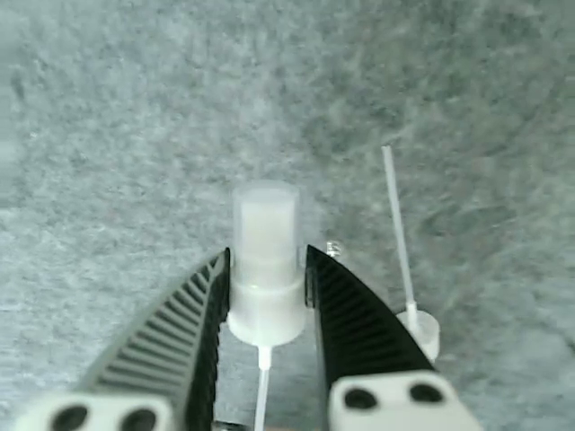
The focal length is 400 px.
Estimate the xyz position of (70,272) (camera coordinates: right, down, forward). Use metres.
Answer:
(-0.104, 0.025, 0.196)

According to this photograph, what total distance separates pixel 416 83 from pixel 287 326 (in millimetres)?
101

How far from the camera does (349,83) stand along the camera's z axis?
0.154 meters

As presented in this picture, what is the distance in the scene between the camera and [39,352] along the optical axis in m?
0.221

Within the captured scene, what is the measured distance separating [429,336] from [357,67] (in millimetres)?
130

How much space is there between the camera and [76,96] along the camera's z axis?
6.27 inches

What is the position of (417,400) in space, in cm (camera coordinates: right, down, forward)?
(2.4, 3.4, 7.6)

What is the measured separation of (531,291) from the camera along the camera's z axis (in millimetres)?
201

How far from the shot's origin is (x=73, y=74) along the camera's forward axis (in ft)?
0.511

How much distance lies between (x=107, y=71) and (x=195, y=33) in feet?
0.122

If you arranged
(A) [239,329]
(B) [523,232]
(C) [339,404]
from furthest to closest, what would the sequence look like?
(B) [523,232] > (A) [239,329] > (C) [339,404]

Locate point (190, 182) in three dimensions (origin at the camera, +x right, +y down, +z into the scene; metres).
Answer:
(-0.041, -0.016, 0.174)

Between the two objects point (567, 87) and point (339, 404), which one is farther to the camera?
point (567, 87)

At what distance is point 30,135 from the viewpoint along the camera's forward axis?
6.56 inches

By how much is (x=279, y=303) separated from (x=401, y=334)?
42 mm

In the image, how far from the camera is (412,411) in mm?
72

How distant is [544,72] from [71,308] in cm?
23.4

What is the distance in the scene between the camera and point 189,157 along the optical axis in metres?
0.169

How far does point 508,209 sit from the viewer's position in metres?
0.179

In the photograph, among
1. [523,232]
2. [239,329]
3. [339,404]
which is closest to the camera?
[339,404]

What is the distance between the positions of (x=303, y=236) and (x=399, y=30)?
0.299 ft

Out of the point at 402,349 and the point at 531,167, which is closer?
the point at 402,349
